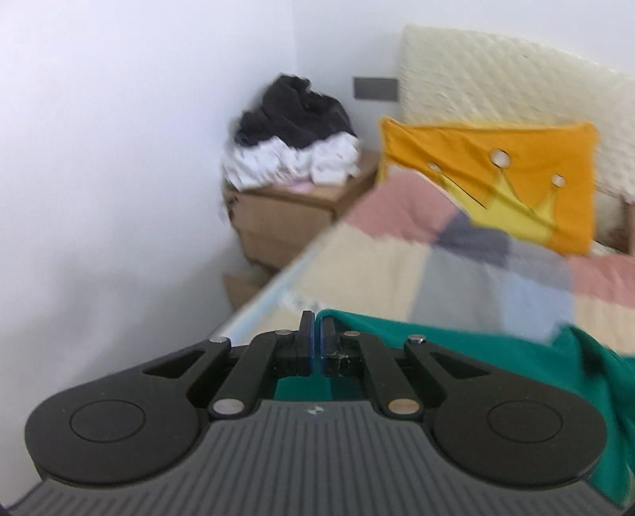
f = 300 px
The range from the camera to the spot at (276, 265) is 1.051 meters.
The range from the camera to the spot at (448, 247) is 0.569 meters.
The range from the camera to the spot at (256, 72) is 0.895 meters.
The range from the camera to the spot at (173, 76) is 0.666 meters.
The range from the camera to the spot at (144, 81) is 0.605 meters.
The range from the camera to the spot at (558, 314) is 0.405 meters.
